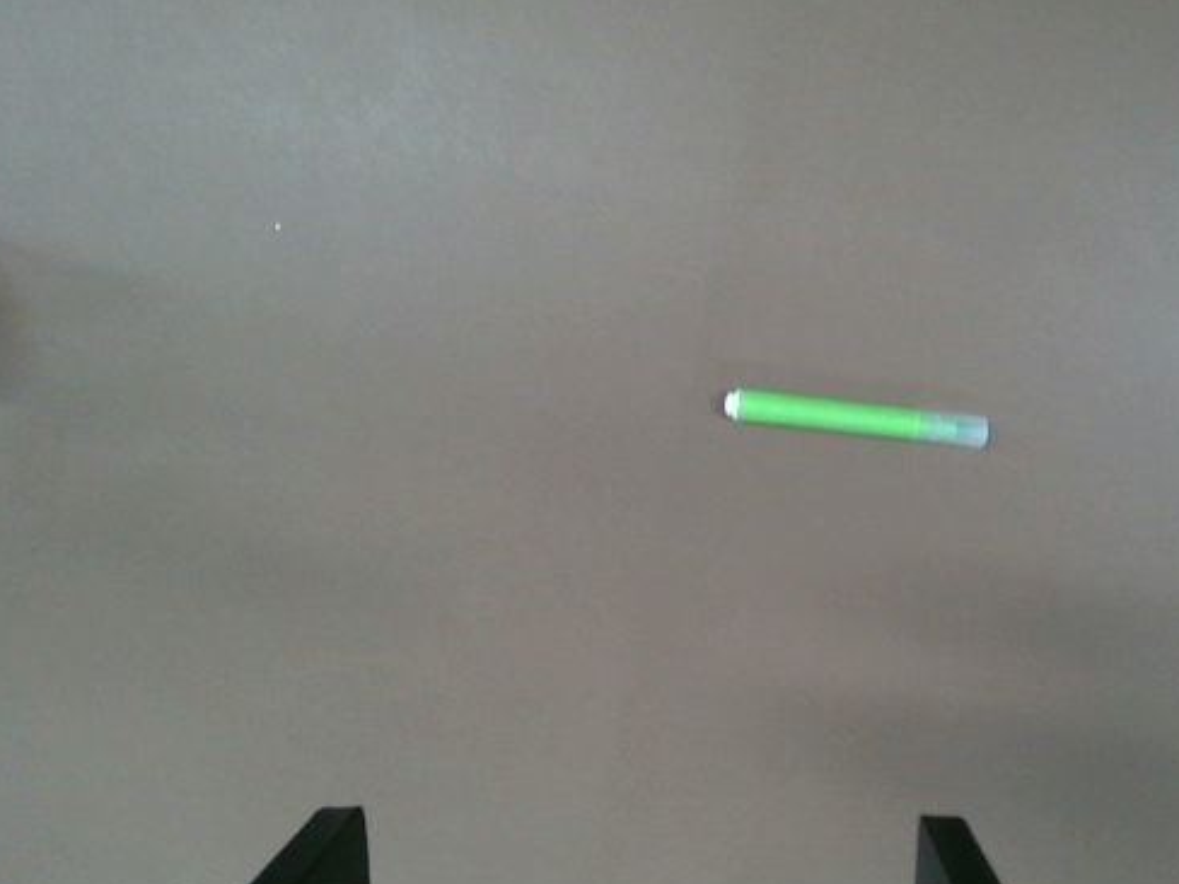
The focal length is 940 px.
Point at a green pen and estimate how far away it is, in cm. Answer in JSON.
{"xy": [747, 406], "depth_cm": 47.5}
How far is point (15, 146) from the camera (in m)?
0.470
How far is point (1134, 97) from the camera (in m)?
0.448
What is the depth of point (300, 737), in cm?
52.8
